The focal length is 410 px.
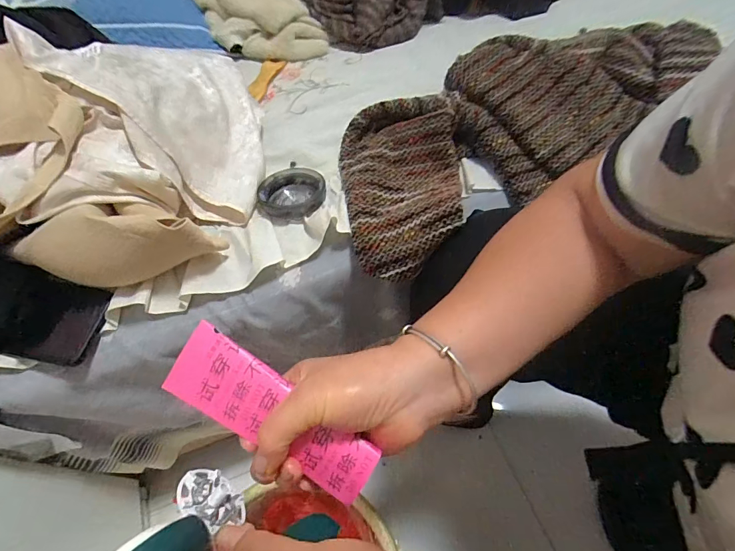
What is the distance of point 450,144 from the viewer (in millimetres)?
451

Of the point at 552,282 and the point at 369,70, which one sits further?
the point at 369,70

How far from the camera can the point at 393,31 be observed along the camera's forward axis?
67.0 centimetres

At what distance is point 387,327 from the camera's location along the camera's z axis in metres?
0.533

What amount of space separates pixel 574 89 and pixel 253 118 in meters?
0.377

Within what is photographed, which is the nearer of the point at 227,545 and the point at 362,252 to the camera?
the point at 227,545

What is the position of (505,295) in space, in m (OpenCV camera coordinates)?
(0.094, 0.014, 0.280)

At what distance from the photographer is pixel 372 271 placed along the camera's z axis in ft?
1.369

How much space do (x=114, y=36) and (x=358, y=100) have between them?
37.7 cm

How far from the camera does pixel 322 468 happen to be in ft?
0.839

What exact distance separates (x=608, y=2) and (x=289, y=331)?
87.9 cm

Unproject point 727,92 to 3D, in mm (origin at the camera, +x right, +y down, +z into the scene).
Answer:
(190, -97, 218)

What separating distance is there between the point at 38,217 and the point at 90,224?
54mm

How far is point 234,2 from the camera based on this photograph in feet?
2.141

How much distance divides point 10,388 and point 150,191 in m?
0.226

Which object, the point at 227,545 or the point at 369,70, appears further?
the point at 369,70

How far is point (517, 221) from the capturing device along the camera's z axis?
332 millimetres

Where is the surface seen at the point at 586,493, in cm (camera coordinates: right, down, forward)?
(36.7, 36.5, 69.1)

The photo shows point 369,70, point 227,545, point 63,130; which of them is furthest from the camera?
point 369,70

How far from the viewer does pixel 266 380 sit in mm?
260

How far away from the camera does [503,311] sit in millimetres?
273

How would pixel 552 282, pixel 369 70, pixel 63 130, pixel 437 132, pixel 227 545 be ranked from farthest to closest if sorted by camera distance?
pixel 369 70 → pixel 437 132 → pixel 63 130 → pixel 552 282 → pixel 227 545

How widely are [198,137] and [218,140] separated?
23 millimetres
